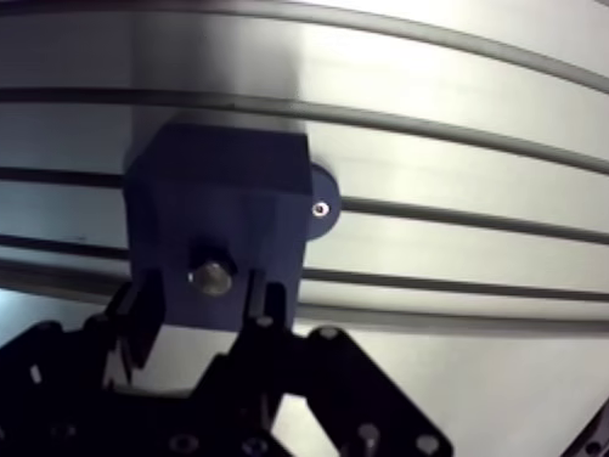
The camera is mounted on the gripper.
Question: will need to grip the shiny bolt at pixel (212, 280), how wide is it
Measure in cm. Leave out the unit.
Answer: 1.4

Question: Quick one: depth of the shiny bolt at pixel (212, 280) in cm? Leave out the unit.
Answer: 17.4

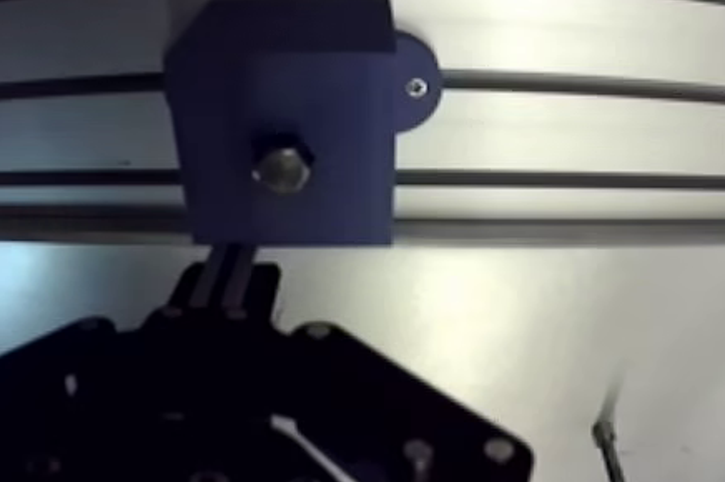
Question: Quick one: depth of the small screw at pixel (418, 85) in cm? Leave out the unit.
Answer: 26.4

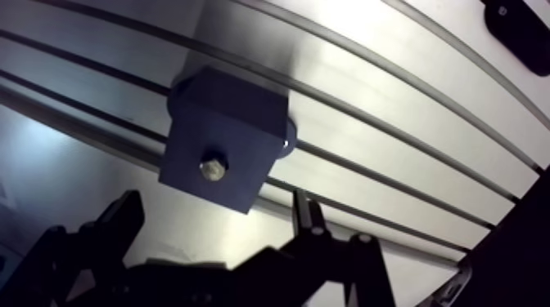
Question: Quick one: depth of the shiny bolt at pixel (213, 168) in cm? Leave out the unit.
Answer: 20.7

